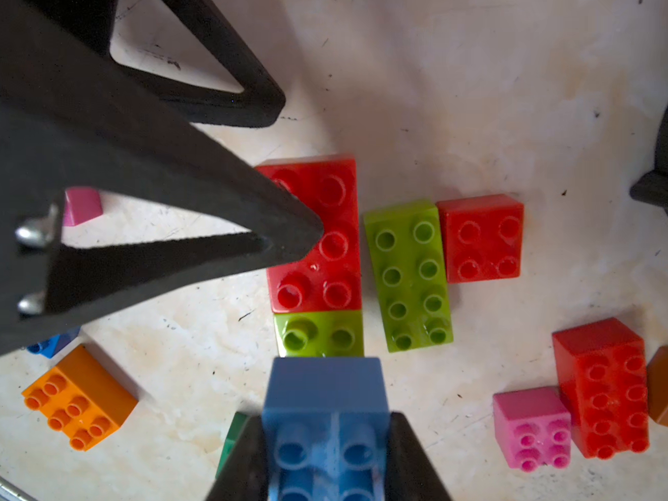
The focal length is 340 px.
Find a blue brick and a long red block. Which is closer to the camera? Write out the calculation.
Blue brick: pixel (327, 413), depth ≈ 8.3 cm
Long red block: pixel (599, 352), depth ≈ 16.3 cm
Compare the depths: 8.3 < 16.3
Closer: blue brick
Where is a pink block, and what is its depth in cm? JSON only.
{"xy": [530, 413], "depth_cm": 17.9}
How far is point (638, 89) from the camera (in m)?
0.144
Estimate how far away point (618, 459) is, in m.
0.205
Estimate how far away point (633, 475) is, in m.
0.208
